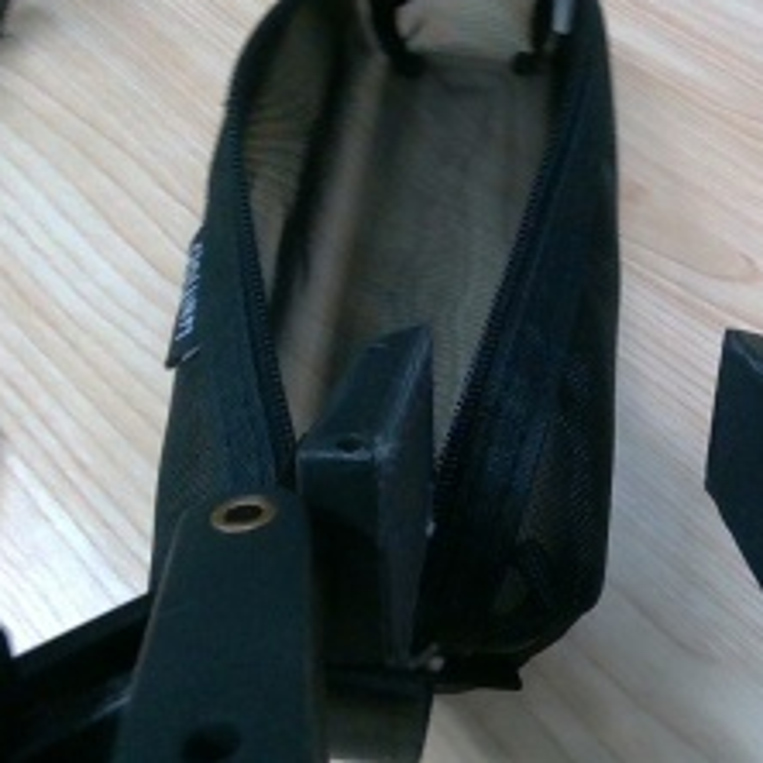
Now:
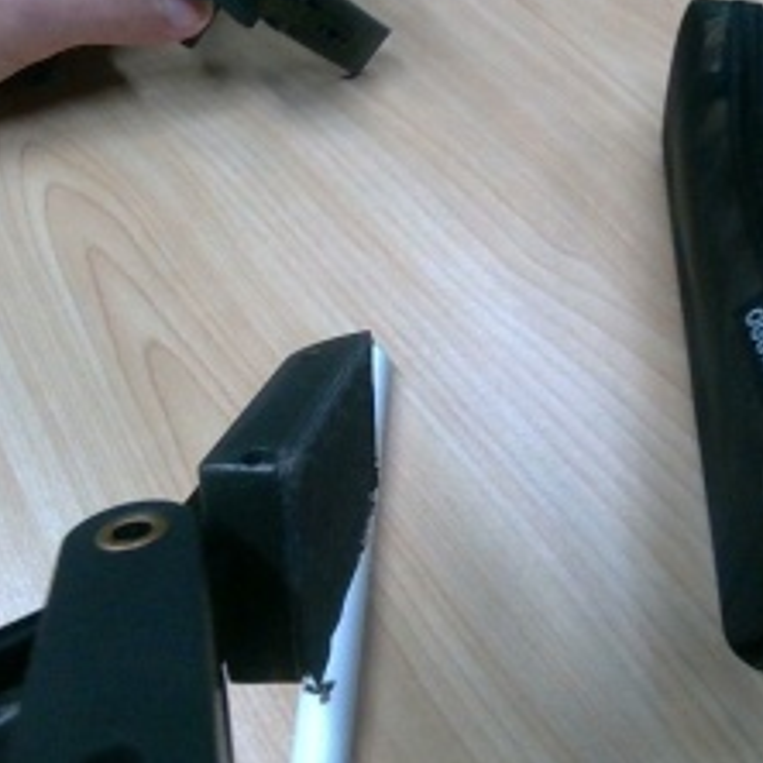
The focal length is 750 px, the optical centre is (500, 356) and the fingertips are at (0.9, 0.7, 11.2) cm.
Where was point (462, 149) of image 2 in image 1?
[118, 125]
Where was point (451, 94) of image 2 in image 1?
[113, 53]
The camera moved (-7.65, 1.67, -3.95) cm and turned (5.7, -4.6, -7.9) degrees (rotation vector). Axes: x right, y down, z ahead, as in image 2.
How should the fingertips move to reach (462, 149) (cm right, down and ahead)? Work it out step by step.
Match in image 1: (118, 125)
Lens distortion: small
Without the rotation = (118, 125) rotated by (-5.7, 4.6, 7.9) degrees = (228, 168)
Parallax in x = 228 − 462 = -234 px
Pixels from centre = 228 − 500 = -272 px
Depth = (focal length × move right − pixels from centre × move ahead) ÷ parallax = (750 × (-7.65) − (-272) × (-3.95)) ÷ (-234) = (-5737.5 − 1074.4) ÷ (-234) = -6811.9 ÷ (-234) = 29.1 cm
Right of the camera = (x − centre x) × depth ÷ focal length = (462 − 500) × 29.1 ÷ 750 = -1.5 cm
Down from the camera = (y − centre y) × depth ÷ focal length = (149 − 356) × 29.1 ÷ 750 = -8.0 cm
Offset = (right, down, depth) − fingertips = (-1.5, -8.0, 29.1) − (0.9, 0.7, 11.2) = (-2.4, -8.7, 17.9) cm
Is that point where the fingertips would close? no
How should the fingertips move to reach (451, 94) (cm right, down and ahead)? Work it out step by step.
Match in image 1: (113, 53)
Lens distortion: small
Without the rotation = (113, 53) rotated by (-5.7, 4.6, 7.9) degrees = (235, 103)
Parallax in x = 235 − 451 = -216 px
Pixels from centre = 235 − 500 = -265 px
Depth = (focal length × move right − pixels from centre × move ahead) ÷ parallax = (750 × (-7.65) − (-265) × (-3.95)) ÷ (-216) = (-5737.5 − 1046.75) ÷ (-216) = -6784.25 ÷ (-216) = 31.4 cm
Right of the camera = (x − centre x) × depth ÷ focal length = (451 − 500) × 31.4 ÷ 750 = -2.1 cm
Down from the camera = (y − centre y) × depth ÷ focal length = (94 − 356) × 31.4 ÷ 750 = -11.0 cm
Offset = (right, down, depth) − fingertips = (-2.1, -11.0, 31.4) − (0.9, 0.7, 11.2) = (-3.0, -11.7, 20.2) cm
Is that point where the fingertips would close? no
